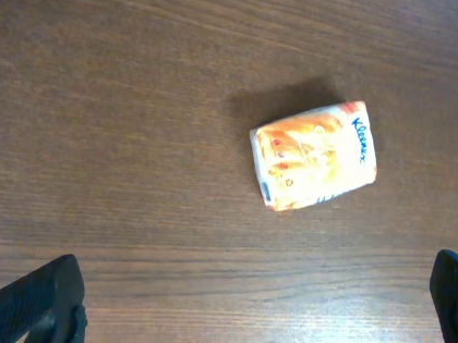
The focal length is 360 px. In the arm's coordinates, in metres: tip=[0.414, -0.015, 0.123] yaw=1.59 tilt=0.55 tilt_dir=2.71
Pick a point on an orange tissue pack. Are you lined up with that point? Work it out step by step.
Orange tissue pack: pixel (315, 161)
Where the gripper would land: (203, 207)
Error right in the image ~ 0.065 m
Error up in the image ~ 0.029 m
Image right, in the arm's axes = (cos(yaw), sin(yaw)) = (cos(1.59), sin(1.59)) = (-0.019, 1.000)
Image up, in the arm's axes = (-sin(yaw), cos(yaw)) = (-1.000, -0.019)
Move = error right * image right + error up * image up = 0.065 * (-0.019, 1.000) + 0.029 * (-1.000, -0.019) = (-0.030, 0.064) m
New position = tip + move = (0.414, -0.015) + (-0.030, 0.064) = (0.384, 0.049) m
Length of the move = sqrt((-0.030)**2 + 0.064**2) = 0.071 m
Lined up (within 0.02 m)? 0.071 >= 0.02, so no
